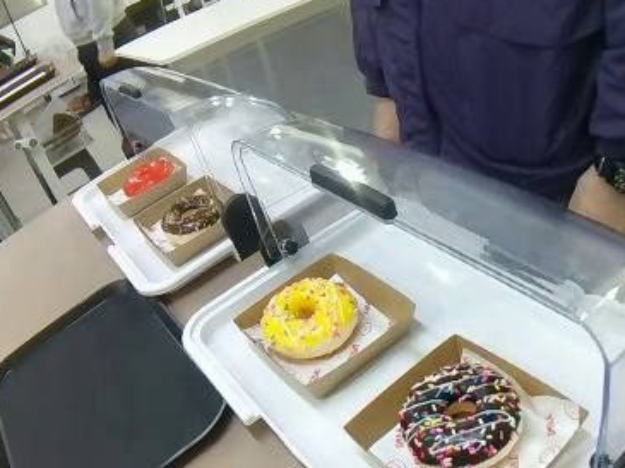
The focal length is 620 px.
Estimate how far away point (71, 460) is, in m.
0.574
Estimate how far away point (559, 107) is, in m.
0.613
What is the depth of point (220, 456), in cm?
54.5
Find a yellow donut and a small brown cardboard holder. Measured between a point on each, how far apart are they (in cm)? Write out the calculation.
Yellow donut: at (309, 321), depth ≈ 56.5 cm
Small brown cardboard holder: at (319, 376), depth ≈ 53.7 cm
Difference across the image ≈ 4.9 cm
Depth difference = 56.5 − 53.7 = 2.8 cm
Distance = √(difference across the image² + depth difference²) = √(4.9² + 2.8²) = 5.6 cm
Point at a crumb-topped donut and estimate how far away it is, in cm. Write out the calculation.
Location: (459, 415)
Edge pixels: (408, 446), (516, 391)
Apparent span = √((516 − 408)² + (446 − 391)²) = 121 px
True span ≈ 9.1 cm
Distance = focal length × true span ÷ apparent span = 620 × 9.1 ÷ 121 = 46.6 cm
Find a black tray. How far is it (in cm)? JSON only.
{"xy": [98, 405], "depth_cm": 62.3}
